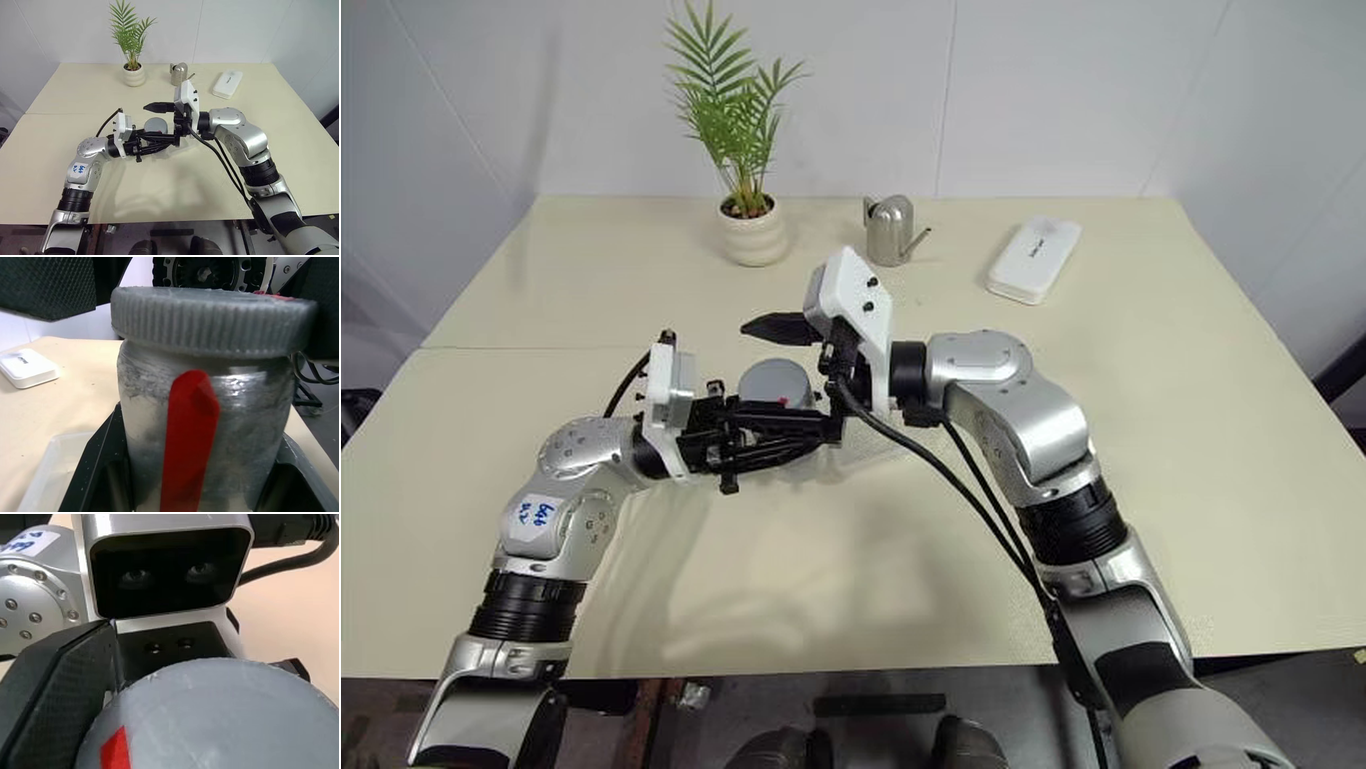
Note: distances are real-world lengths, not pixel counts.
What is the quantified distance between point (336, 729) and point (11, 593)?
174 millimetres

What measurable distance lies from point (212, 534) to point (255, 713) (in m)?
0.053

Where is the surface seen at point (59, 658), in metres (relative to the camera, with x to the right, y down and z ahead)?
(-0.017, 0.002, 0.073)

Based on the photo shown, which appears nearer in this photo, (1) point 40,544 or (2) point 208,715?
(2) point 208,715

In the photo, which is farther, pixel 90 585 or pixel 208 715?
pixel 90 585

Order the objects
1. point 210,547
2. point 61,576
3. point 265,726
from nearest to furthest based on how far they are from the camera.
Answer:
point 265,726, point 210,547, point 61,576

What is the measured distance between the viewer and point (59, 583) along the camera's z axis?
8.27 inches

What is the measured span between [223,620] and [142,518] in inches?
2.22

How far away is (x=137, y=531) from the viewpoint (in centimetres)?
10.6

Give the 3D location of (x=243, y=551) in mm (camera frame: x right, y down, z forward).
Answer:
(21, -25, 122)

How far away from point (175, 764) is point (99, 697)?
2.0 cm

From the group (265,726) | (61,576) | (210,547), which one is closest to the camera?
(265,726)

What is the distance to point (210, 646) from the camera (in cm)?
14.2

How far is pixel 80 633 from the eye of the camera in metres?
0.082

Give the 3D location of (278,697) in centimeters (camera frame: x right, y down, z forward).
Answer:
(2.0, 1.0, 7.9)

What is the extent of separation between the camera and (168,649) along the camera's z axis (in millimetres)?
140

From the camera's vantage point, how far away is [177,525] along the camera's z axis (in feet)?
0.355

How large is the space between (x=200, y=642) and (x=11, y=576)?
0.110 meters

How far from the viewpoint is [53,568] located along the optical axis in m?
0.208

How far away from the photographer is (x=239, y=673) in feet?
0.275

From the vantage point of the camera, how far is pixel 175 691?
83 mm

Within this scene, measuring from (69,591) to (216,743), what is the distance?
15.3cm
